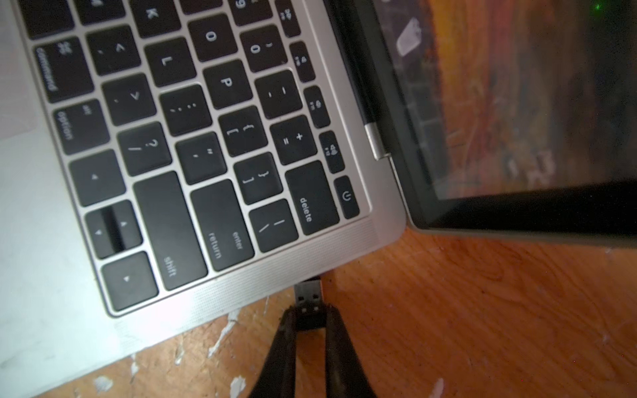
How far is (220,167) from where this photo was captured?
0.089 m

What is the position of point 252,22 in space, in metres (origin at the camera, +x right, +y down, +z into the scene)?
(-0.025, -0.067, 0.093)

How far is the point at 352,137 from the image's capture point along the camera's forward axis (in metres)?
0.097

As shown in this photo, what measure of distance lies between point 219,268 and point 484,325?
0.419 feet

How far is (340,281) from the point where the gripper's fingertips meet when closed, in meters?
0.019

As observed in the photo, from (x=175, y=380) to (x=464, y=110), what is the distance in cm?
14.0

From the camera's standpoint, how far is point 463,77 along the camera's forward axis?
63 millimetres

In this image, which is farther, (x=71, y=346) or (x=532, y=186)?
(x=71, y=346)

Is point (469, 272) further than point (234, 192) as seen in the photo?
Yes

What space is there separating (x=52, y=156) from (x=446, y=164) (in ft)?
0.463

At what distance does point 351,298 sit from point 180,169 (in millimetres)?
89

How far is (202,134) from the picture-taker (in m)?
0.089

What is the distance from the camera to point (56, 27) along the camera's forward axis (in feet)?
0.276

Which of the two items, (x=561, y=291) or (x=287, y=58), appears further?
(x=561, y=291)

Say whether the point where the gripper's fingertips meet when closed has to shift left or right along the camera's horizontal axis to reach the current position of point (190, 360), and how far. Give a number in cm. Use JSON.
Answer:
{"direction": "left", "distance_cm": 5.1}

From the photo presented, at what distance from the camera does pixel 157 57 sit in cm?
8.8

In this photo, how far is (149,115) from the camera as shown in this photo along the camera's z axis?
87 mm

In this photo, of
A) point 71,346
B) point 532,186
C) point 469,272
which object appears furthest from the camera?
point 469,272

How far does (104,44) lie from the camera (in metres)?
0.086

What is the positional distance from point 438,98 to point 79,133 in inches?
5.06

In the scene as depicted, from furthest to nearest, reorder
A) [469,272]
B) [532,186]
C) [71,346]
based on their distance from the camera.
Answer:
[469,272]
[71,346]
[532,186]

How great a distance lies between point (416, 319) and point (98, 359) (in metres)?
0.129

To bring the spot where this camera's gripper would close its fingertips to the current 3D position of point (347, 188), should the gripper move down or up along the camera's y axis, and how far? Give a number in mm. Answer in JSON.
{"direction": "up", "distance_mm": 53}

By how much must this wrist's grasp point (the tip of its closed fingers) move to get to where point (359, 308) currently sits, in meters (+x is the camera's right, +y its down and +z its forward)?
(0.021, -0.002, 0.007)

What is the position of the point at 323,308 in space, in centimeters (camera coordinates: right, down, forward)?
(0.5, 4.5, 9.4)

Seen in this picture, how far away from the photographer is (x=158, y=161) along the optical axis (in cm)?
8.6

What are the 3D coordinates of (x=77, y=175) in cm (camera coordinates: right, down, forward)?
(-8.7, -0.6, 8.3)
